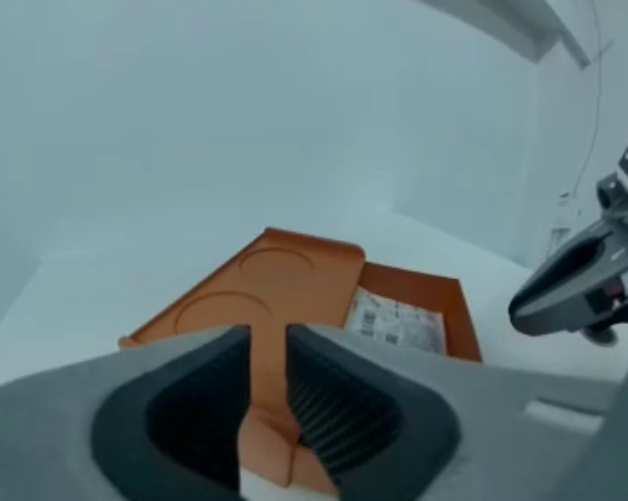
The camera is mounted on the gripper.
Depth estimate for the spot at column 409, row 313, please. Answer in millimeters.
roughly 333 mm
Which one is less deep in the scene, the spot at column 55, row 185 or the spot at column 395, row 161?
the spot at column 55, row 185
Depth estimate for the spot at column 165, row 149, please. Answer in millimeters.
roughly 394 mm
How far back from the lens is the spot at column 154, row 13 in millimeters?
roughly 283 mm
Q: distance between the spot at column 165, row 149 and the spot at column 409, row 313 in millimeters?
roughly 444 mm
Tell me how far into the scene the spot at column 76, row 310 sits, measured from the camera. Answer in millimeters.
roughly 306 mm
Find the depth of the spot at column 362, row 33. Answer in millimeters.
roughly 472 mm
